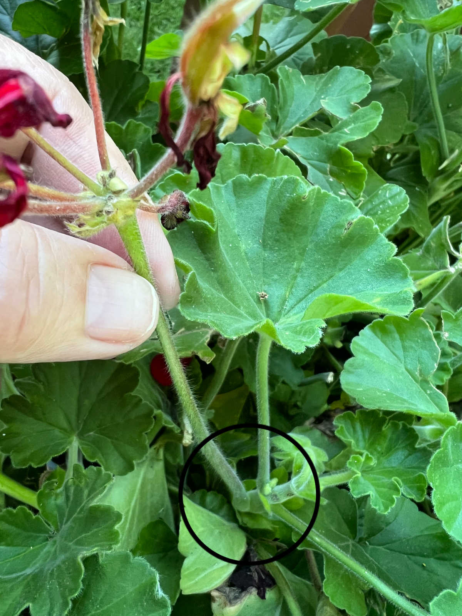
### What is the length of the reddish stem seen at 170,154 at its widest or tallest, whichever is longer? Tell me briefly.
Roughly 1.8 cm.

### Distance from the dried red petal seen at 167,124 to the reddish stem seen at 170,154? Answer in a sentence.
The distance is about 0.7 cm.

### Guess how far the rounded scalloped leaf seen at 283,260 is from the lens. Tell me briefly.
18.6 cm.

